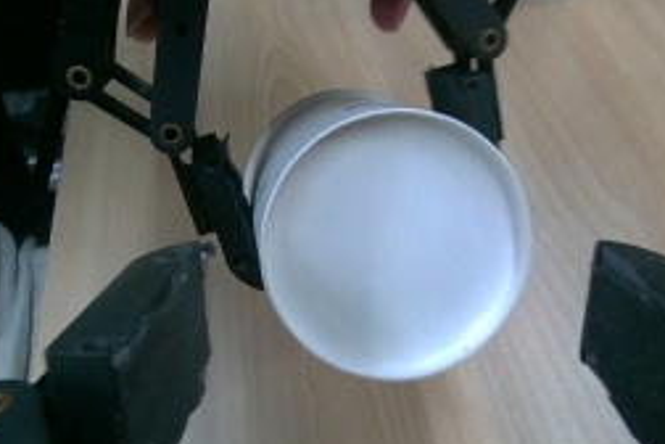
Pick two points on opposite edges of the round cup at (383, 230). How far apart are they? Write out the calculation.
Real size ≈ 4.5 cm
Edge pixels: (344, 368), (418, 111)
Size in the image = √((418 - 344)² + (368 - 111)²) = 267 px
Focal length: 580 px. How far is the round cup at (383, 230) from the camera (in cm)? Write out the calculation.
Distance from the camera = focal length × real size / size in the image = 580 × 4.5 / 267 = 9.8 cm
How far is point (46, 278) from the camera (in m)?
0.265
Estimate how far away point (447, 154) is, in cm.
9.6
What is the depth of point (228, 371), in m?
0.222
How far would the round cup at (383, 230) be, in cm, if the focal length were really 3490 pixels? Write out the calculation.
Distance from the camera = focal length × real size / size in the image = 3490 × 4.5 / 267 = 58.8 cm
